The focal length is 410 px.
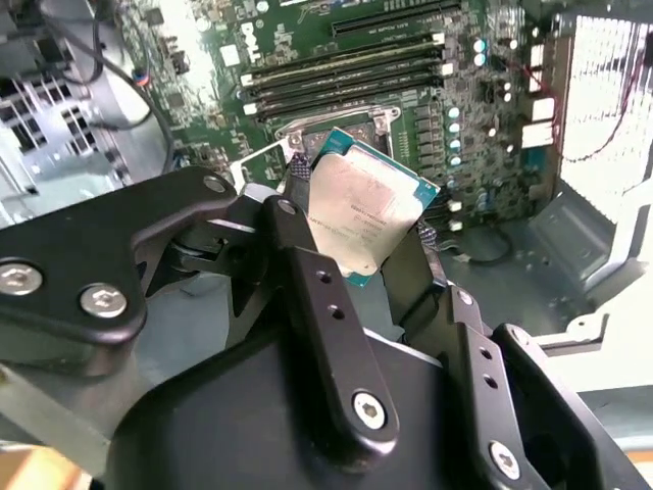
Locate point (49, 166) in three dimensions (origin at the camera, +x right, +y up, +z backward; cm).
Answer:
(-19.7, 5.5, -28.7)

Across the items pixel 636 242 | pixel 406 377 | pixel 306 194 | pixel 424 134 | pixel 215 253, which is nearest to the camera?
pixel 406 377

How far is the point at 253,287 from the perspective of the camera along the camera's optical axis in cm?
10.8

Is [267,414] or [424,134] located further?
[424,134]

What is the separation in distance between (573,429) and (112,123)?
377mm

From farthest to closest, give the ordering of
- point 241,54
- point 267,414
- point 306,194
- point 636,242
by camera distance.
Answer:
1. point 241,54
2. point 636,242
3. point 306,194
4. point 267,414

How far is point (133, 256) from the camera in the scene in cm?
7.2

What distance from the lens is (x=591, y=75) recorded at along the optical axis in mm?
246

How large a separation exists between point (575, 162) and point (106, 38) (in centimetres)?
36.1

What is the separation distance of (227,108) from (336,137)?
0.217 m

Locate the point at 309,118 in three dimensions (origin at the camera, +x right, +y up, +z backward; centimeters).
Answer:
(-1.2, 9.9, -32.4)

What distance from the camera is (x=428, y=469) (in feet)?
0.217

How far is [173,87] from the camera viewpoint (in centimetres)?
31.5

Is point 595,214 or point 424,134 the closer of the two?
point 595,214

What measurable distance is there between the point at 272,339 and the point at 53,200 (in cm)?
27.5

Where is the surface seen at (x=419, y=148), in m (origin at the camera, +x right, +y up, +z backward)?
(0.078, 0.078, -0.334)

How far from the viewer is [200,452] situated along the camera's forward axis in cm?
5.2

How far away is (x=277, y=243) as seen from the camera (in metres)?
0.096

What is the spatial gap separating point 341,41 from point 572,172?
0.193 metres

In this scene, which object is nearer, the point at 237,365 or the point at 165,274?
the point at 237,365

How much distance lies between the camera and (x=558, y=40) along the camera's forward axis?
272 mm

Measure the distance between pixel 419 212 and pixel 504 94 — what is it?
21.6cm

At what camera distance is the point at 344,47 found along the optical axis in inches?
11.67
